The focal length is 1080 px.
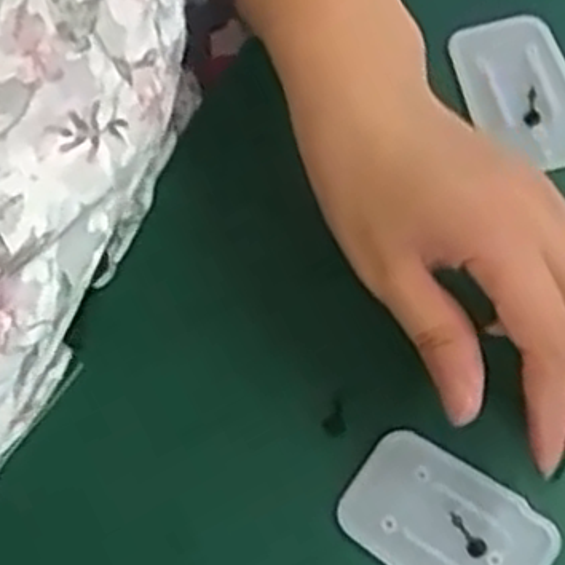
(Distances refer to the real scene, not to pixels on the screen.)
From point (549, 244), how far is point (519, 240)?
0.011m

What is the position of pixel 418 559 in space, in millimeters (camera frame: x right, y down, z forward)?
(46, 94, 362)

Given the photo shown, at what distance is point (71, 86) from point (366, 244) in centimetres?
11.7

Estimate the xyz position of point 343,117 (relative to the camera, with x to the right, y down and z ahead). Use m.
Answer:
(0.019, -0.052, 0.339)

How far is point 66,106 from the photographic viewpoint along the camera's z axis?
264 mm

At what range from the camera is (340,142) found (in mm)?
340

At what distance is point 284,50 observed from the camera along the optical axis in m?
0.359

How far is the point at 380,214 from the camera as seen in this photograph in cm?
33.6

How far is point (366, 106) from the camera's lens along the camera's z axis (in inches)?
13.28

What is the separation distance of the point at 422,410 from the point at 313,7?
14.4 cm

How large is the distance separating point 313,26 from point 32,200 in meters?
0.135

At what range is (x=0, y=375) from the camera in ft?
0.859

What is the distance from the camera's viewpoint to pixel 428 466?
37.5cm

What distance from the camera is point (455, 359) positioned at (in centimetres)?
33.5

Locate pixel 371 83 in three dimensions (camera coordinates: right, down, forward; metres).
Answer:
(0.028, -0.063, 0.341)

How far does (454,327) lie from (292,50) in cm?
10.6

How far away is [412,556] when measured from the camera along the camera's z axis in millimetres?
363
